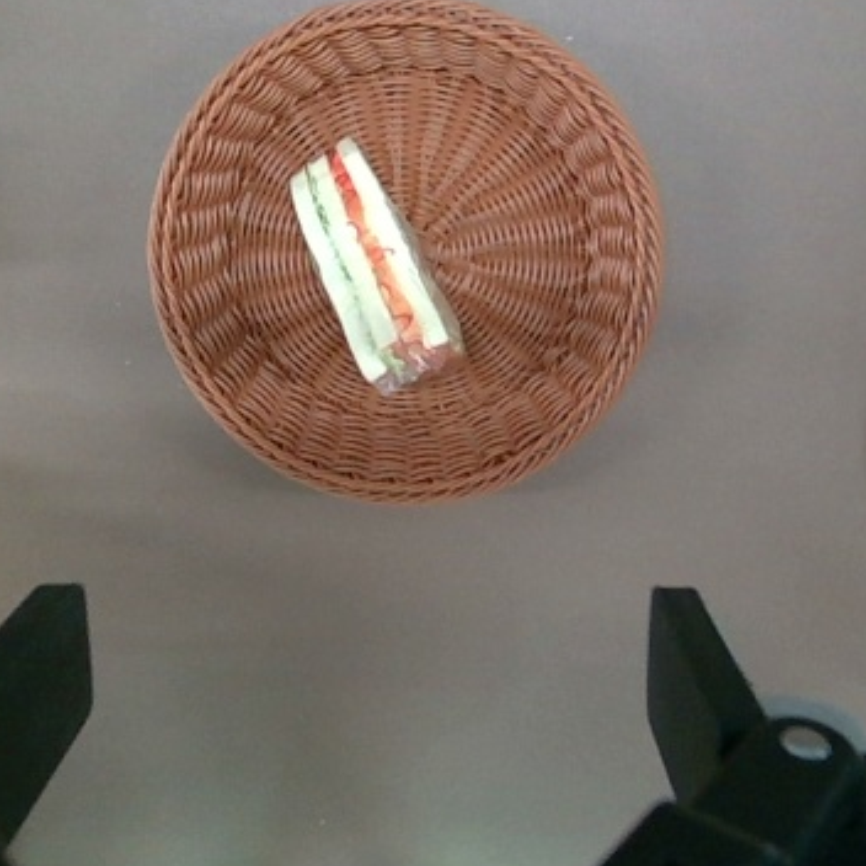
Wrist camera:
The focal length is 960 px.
fingertip centering move for the round reddish-brown wicker basket @ column 564, row 188 = Right 0.086 m and up 0.047 m
forward end effector travel left to the round reddish-brown wicker basket @ column 564, row 188 = 0.429 m
